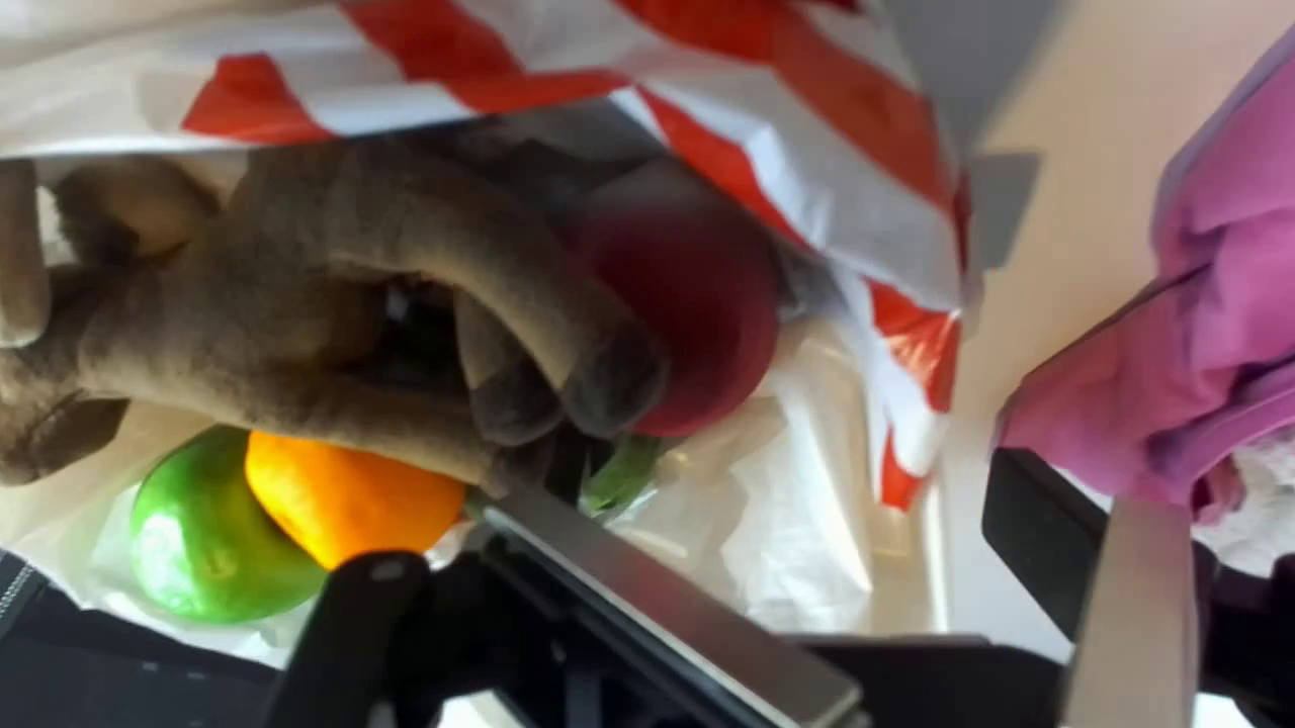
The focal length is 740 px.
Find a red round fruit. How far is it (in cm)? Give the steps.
Location: (709, 334)
Edge pixels: (644, 168), (729, 412)
Size in the image = √((729 - 644)² + (412 - 168)²) = 258 px
Real size ≈ 7.3 cm
Distance = focal length · real size / size in the image = 740 · 7.3 / 258 = 20.9 cm
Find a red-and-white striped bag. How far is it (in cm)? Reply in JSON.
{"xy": [709, 81], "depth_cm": 14.5}
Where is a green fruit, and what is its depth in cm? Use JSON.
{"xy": [207, 535], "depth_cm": 26.4}
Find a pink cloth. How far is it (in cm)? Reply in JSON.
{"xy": [1195, 375], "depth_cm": 25.3}
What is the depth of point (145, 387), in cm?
20.9
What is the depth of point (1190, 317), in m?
0.25
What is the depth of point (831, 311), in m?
0.22
